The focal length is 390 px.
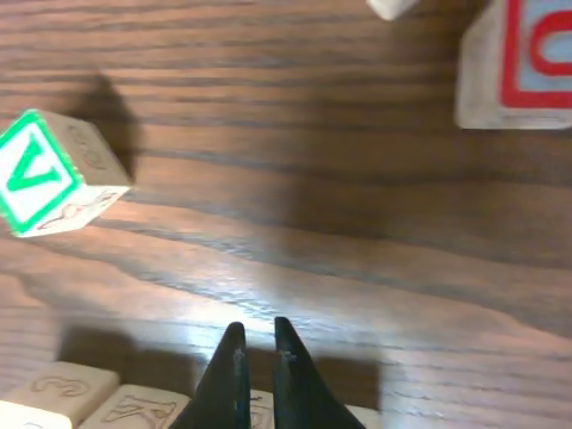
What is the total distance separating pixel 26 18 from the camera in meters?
0.139

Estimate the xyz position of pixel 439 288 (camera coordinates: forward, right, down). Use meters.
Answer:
(0.130, 0.049, 0.024)

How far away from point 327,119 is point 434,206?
0.044 metres

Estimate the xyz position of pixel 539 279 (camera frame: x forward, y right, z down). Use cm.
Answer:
(12.6, 7.8, 2.0)

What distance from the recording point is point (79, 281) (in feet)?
0.470

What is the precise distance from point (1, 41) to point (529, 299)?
21.1 centimetres

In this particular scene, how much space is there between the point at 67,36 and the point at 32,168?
61 mm

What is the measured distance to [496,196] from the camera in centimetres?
12.6

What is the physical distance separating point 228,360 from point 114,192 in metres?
0.084

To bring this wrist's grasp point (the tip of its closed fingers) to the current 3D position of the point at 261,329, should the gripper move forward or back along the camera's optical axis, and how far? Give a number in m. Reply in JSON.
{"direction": "forward", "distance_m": 0.042}

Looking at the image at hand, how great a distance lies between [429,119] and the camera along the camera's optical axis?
12.7 centimetres

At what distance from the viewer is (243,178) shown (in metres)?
0.134

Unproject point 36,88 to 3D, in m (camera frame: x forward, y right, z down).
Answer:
(0.141, -0.097, -0.049)

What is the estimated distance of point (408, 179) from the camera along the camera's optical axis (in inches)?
5.06

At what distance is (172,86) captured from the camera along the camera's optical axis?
5.31 inches

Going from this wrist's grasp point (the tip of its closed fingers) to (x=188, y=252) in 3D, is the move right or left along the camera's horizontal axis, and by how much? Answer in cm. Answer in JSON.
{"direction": "left", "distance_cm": 2.6}

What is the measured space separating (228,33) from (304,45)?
27mm

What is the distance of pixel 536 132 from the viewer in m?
0.124

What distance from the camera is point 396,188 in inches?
5.08

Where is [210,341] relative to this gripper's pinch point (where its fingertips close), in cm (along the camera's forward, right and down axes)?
(4.4, -1.8, 1.2)

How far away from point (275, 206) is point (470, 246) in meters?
0.063

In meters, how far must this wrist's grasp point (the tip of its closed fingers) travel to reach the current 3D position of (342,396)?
0.057
